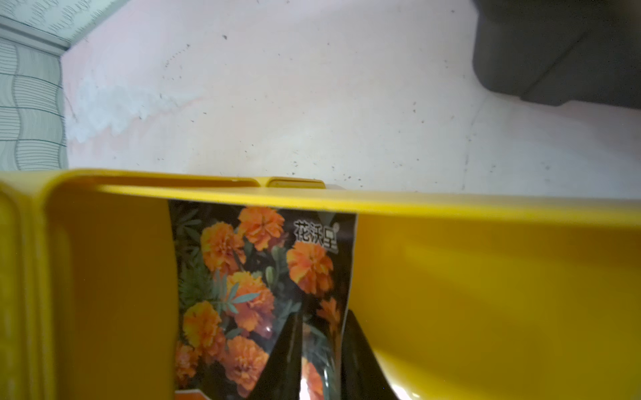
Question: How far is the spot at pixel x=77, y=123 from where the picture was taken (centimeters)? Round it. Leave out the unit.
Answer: 42

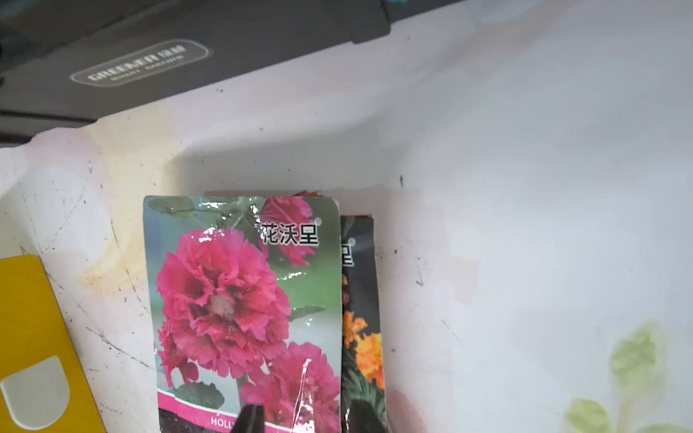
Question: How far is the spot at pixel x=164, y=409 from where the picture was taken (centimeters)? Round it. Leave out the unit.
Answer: 18

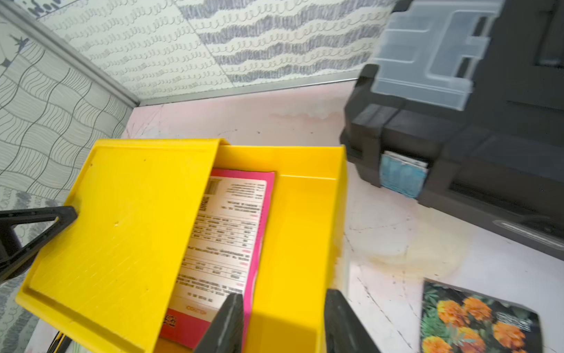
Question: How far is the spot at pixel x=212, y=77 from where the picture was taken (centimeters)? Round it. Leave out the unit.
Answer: 59

